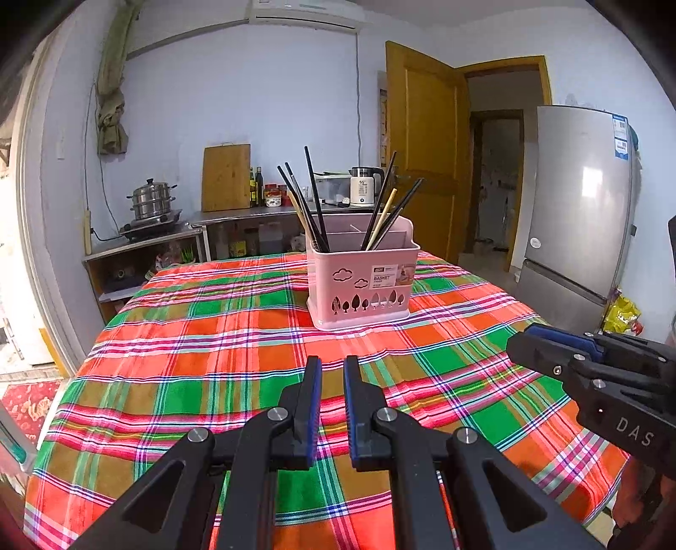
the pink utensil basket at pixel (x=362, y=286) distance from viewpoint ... 343 millimeters.
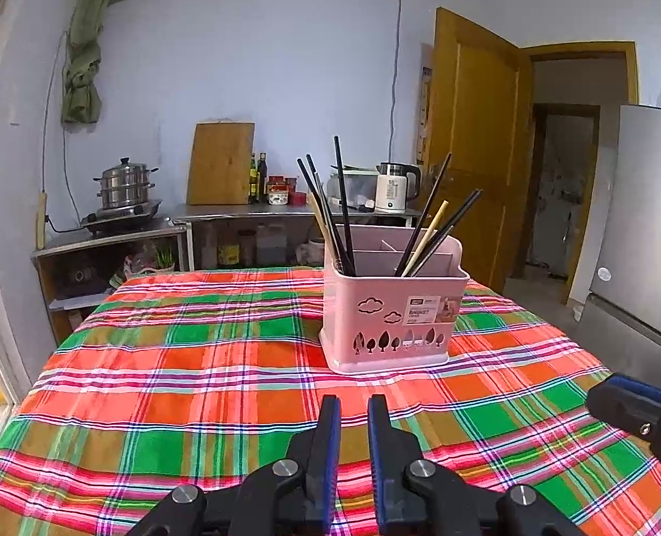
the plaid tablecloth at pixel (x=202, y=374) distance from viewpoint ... 313 millimeters.
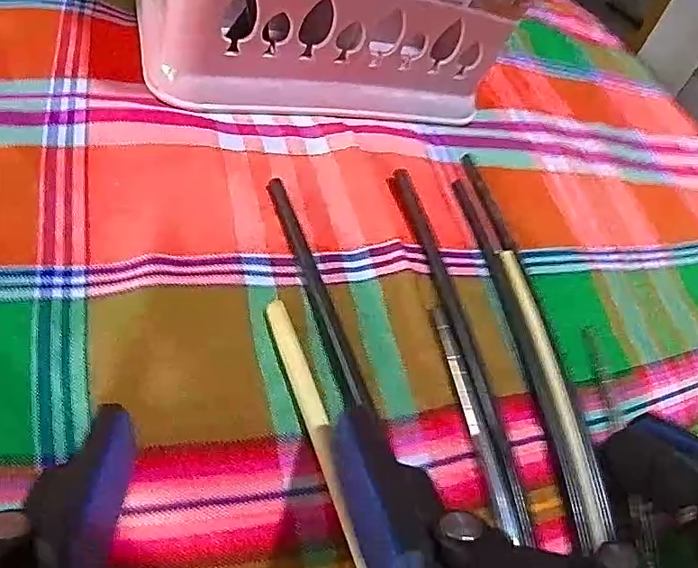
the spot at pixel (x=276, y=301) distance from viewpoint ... 150 millimeters.
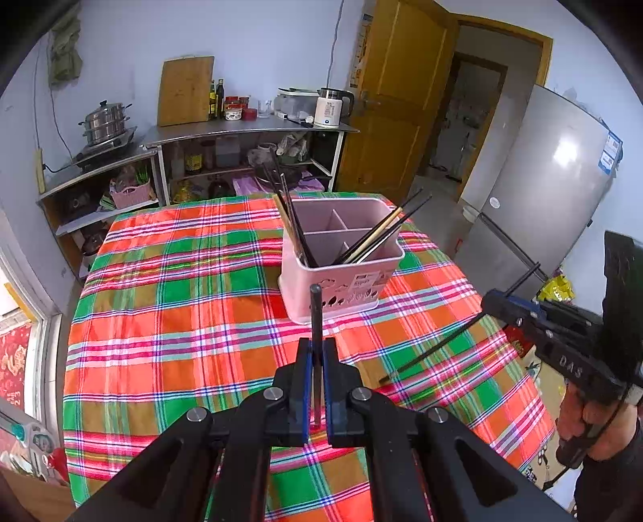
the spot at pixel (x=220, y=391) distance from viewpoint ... 258 millimeters.
